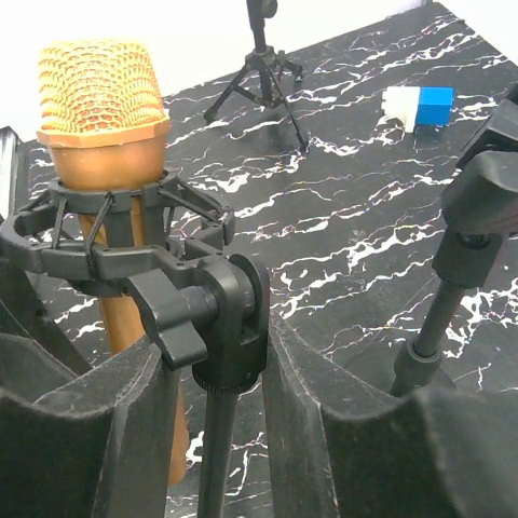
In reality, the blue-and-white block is 45 millimetres wide.
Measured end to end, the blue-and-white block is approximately 82 millimetres.
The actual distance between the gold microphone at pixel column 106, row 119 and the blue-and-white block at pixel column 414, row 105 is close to 488 millimetres.
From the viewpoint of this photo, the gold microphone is 144 millimetres away.
